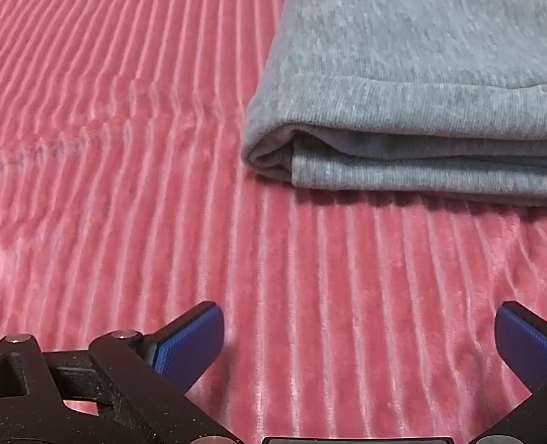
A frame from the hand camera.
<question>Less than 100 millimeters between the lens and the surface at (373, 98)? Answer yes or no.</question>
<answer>No</answer>
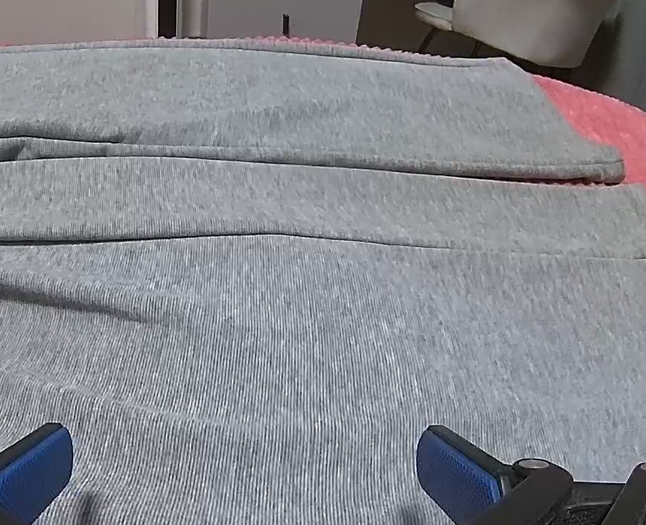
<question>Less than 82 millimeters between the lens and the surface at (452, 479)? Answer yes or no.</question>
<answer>No</answer>
